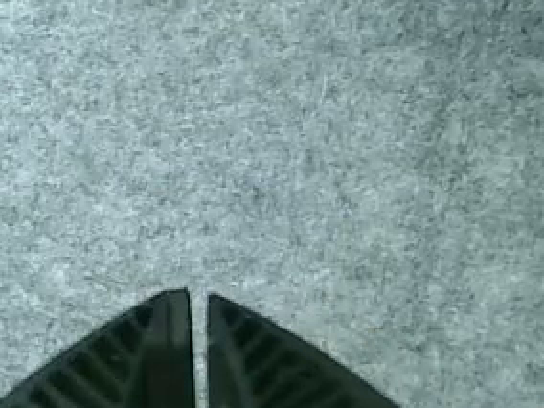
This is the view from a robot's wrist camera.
- Looking at this photo, what's the depth of the spot at <25, 98> (cm)? Digits only.
= 23.5
- Which sits further from the lens, the spot at <2, 98> or the spot at <125, 338>?
= spot at <2, 98>
- Estimate how far from the lens the spot at <10, 378> is. (in cm) Digits only.
= 26.4
- Tell me whether the spot at <272, 378> is closer to the camera than the spot at <420, 159>. (yes/no)
= Yes.
- is the spot at <236, 154> further away than 10 centimeters from cam
(yes/no)
= Yes.
- Estimate the real-world distance between the spot at <125, 338> and the spot at <236, 154>. (in cm) Digits only.
= 11.1
